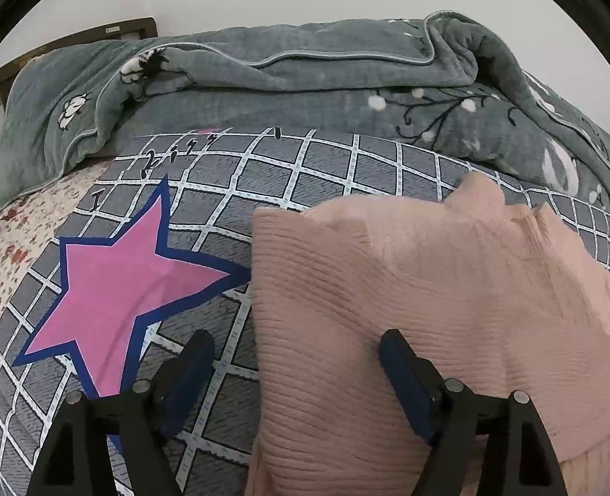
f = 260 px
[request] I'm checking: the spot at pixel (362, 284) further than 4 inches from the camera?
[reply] yes
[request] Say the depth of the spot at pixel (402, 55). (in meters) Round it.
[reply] about 0.23 meters
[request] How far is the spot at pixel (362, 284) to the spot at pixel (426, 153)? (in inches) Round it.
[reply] about 7 inches
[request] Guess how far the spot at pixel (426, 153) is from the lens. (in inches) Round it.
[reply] about 9 inches
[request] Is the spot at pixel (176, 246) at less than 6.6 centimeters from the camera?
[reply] no
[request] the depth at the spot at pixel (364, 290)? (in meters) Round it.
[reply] about 0.12 meters
